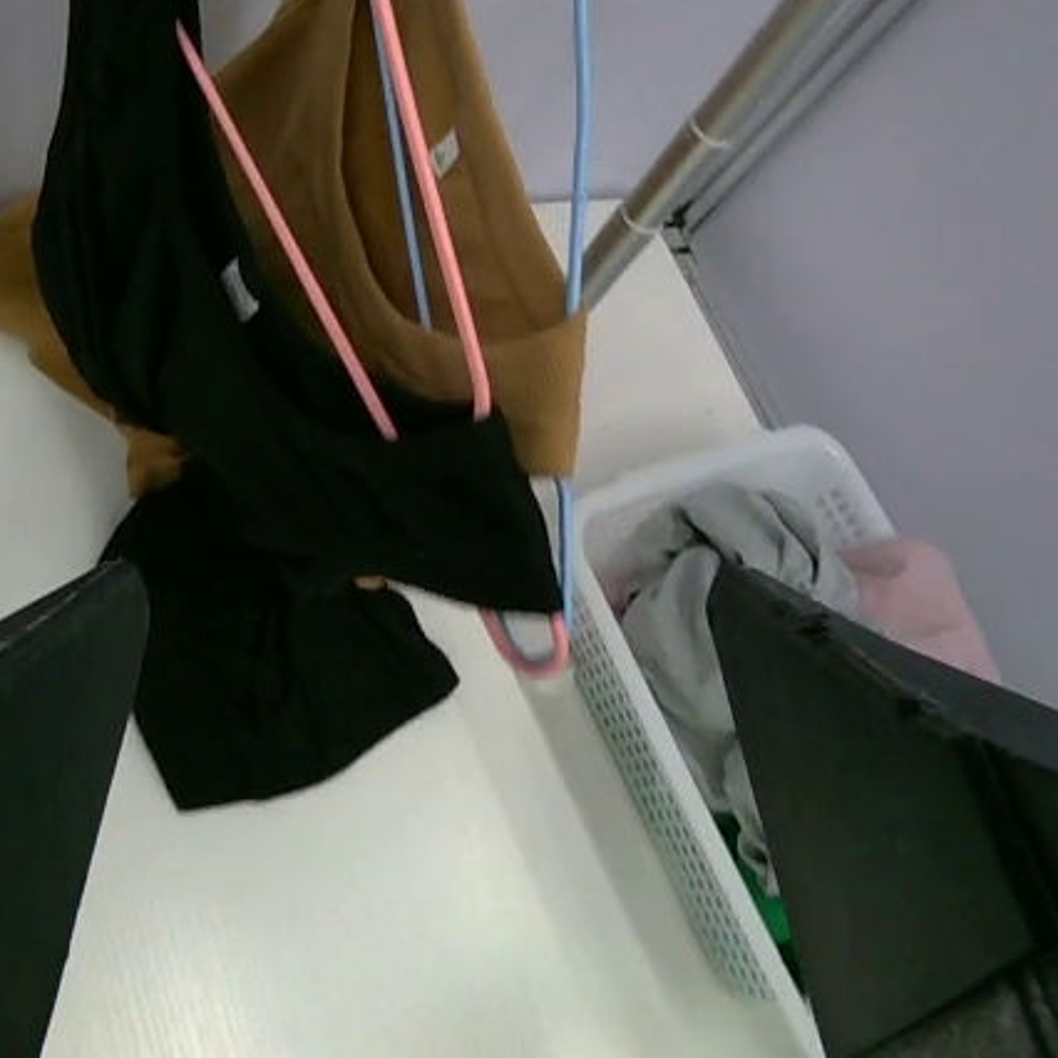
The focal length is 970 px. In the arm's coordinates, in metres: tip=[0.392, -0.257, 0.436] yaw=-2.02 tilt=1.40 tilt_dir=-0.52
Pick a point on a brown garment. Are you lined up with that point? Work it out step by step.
Brown garment: pixel (304, 90)
Spot straight below the gripper: (103, 889)
Error right in the picture ≈ 0.001 m
Error up in the picture ≈ 0.301 m
Picture right, in the arm's axes = (cos(yaw), sin(yaw)) = (cos(-2.02), sin(-2.02)) = (-0.434, -0.901)
Picture up, in the arm's axes = (-sin(yaw), cos(yaw)) = (0.901, -0.434)
Move = error right * picture right + error up * picture up = 0.001 * (-0.434, -0.901) + 0.301 * (0.901, -0.434) = (0.271, -0.132) m
Target = tip + move = (0.392, -0.257) + (0.271, -0.132) = (0.663, -0.389) m
Length of the move = sqrt(0.271^2 + (-0.132)^2) = 0.301 m
Lined up (within 0.02 m)? 0.301 >= 0.02, so no
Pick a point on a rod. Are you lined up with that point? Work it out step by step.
Rod: pixel (768, 65)
Spot straight below the gripper: (103, 889)
Error right in the picture ≈ 0.166 m
Error up in the picture ≈ 0.281 m
Picture right, in the arm's axes = (cos(yaw), sin(yaw)) = (cos(-2.02), sin(-2.02)) = (-0.434, -0.901)
Picture up, in the arm's axes = (-sin(yaw), cos(yaw)) = (0.901, -0.434)
Move = error right * picture right + error up * picture up = 0.166 * (-0.434, -0.901) + 0.281 * (0.901, -0.434) = (0.181, -0.272) m
Target = tip + move = (0.392, -0.257) + (0.181, -0.272) = (0.573, -0.529) m
Length of the move = sqrt(0.181^2 + (-0.272)^2) = 0.327 m
Lined up (within 0.02 m)? 0.327 >= 0.02, so no
